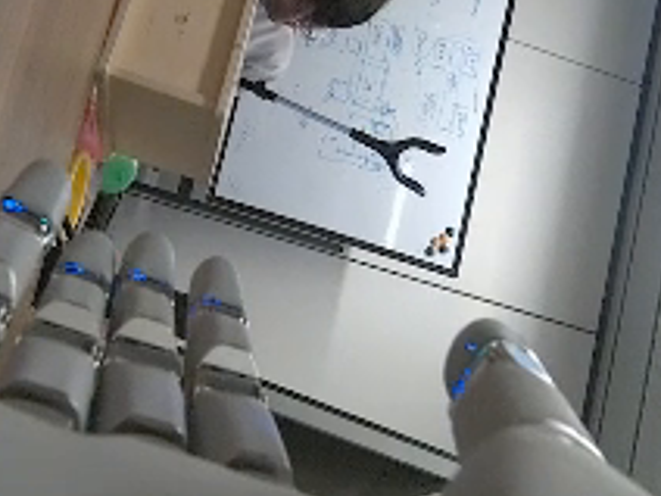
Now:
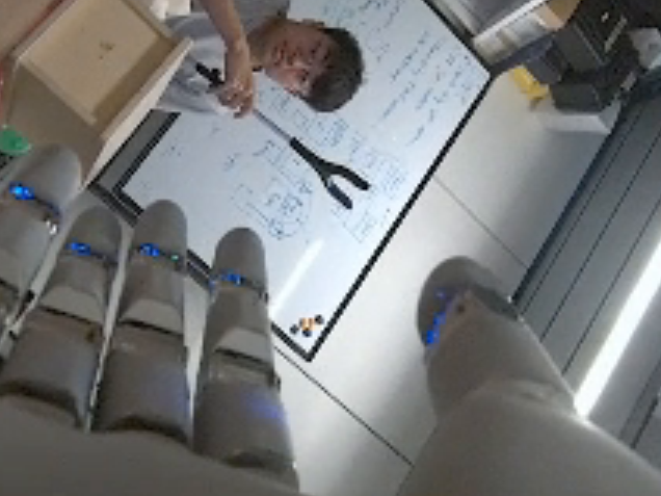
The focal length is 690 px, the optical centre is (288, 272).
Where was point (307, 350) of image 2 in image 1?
[447, 267]
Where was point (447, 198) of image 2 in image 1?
[530, 52]
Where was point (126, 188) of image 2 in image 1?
[215, 192]
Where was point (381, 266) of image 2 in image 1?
[491, 152]
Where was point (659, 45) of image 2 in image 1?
out of view
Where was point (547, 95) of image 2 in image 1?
out of view
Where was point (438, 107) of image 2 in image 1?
out of view
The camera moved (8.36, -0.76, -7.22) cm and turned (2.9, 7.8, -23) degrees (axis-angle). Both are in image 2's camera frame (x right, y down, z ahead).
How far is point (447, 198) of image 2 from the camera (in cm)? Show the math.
Match in image 1: (530, 52)
Lens distortion: small, but non-square pixels can throw off triangulation
Depth by eye ≈ 241.2 cm
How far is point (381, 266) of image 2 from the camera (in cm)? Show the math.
Match in image 1: (491, 152)
Lens distortion: small, but non-square pixels can throw off triangulation
Depth by eye ≈ 238.1 cm
